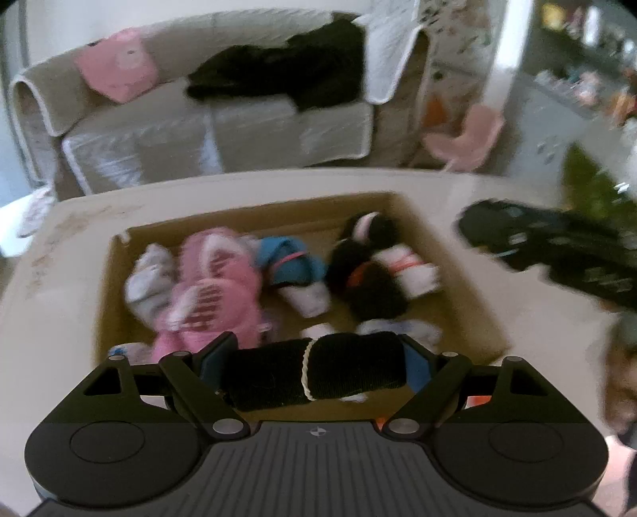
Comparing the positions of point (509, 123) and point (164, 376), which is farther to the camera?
point (509, 123)

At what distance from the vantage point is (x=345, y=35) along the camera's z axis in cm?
89.0

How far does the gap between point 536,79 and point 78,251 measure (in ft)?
5.42

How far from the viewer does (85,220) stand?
34.6 cm

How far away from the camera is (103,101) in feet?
2.90

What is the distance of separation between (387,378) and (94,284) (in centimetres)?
33.2

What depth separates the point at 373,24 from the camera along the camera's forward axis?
34.06 inches

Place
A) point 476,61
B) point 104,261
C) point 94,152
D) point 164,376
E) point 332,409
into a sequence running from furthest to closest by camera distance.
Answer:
point 476,61 → point 94,152 → point 104,261 → point 332,409 → point 164,376

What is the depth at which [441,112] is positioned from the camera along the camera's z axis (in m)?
1.23

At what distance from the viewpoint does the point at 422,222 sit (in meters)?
0.31

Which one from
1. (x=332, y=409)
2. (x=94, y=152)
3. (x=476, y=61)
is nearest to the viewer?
(x=332, y=409)

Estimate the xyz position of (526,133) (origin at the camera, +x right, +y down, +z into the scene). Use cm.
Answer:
(93.4, -61.6, 98.4)

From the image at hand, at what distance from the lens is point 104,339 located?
0.19 m

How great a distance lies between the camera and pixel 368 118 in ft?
3.24

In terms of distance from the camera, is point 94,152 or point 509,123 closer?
point 94,152

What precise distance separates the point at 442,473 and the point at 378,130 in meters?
1.19

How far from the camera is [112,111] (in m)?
0.86

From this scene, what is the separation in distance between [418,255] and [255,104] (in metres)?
0.87

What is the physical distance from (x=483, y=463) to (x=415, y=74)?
1.19 meters

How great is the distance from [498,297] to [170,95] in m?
1.26

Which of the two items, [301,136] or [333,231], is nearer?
[333,231]

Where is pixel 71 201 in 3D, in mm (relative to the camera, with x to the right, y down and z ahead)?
(-430, -122, 377)

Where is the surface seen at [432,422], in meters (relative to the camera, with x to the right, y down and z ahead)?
(0.028, 0.036, 0.061)
